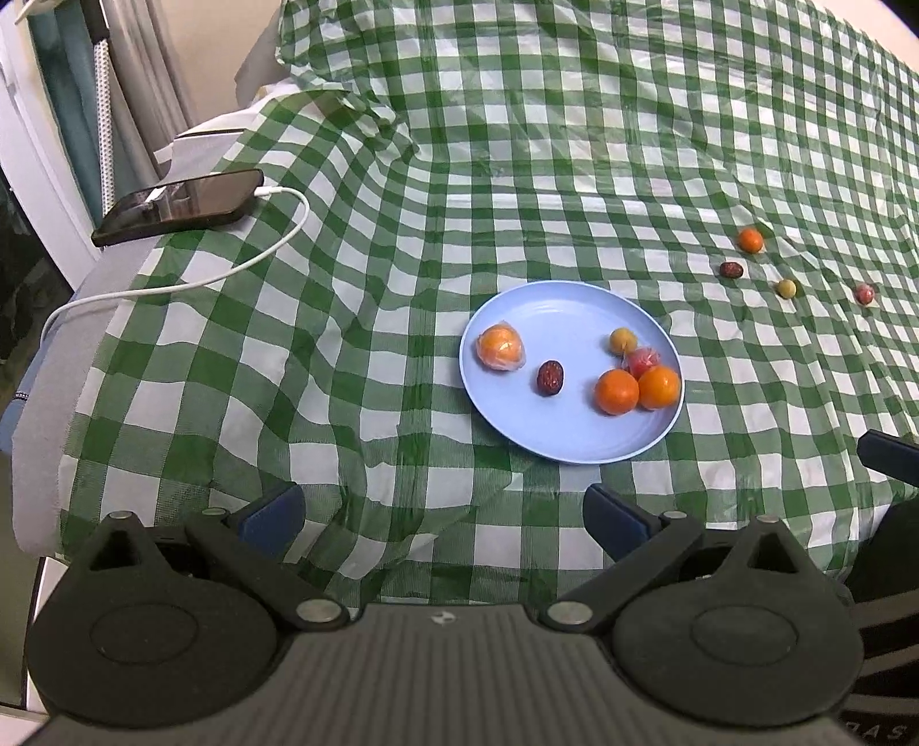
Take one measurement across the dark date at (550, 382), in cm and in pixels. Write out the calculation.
True span ≈ 3.0 cm
Endpoints: (550, 360), (550, 396)
Span in the image = 396 − 360 = 36 px
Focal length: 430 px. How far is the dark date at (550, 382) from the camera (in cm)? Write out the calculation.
Distance from the camera = focal length × true span ÷ span in the image = 430 × 3.0 ÷ 36 = 35.8 cm
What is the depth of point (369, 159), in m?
0.485
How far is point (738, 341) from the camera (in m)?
0.375
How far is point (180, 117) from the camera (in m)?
0.671
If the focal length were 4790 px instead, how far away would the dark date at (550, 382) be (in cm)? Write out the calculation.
Distance from the camera = focal length × true span ÷ span in the image = 4790 × 3.0 ÷ 36 = 399.2 cm
